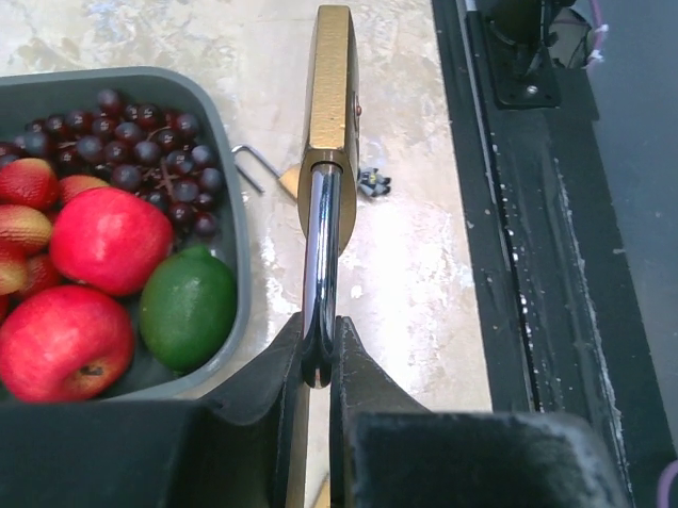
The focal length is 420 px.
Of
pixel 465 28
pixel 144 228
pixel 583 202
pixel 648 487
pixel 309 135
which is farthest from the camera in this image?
pixel 465 28

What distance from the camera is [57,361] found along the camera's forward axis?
0.251 m

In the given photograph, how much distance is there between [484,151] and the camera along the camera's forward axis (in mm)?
420

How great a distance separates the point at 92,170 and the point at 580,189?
0.445 m

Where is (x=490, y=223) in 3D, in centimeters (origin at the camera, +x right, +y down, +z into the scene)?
(14.6, -3.0, 39.6)

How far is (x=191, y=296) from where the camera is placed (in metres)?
0.278

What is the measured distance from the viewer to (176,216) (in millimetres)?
322

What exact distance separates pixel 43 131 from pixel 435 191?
1.111ft

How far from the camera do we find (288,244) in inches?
14.35

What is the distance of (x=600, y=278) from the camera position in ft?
1.234

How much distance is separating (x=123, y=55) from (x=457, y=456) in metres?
0.477

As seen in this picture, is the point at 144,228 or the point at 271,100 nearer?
the point at 144,228

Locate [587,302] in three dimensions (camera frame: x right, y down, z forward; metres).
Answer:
(0.225, 0.044, 0.368)

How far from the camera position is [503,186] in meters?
0.401

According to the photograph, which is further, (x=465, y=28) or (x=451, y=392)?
(x=465, y=28)

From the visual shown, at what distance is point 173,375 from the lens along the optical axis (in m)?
0.310

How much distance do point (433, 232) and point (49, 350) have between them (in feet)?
0.995

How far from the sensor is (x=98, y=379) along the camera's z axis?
0.277m

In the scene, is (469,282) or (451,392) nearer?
(451,392)

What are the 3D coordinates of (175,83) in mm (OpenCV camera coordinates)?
(-130, -135, 330)

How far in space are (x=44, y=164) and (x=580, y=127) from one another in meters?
0.487

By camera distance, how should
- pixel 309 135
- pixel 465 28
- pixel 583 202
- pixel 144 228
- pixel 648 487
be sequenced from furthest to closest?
pixel 465 28
pixel 583 202
pixel 648 487
pixel 144 228
pixel 309 135

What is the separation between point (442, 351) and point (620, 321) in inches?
6.61
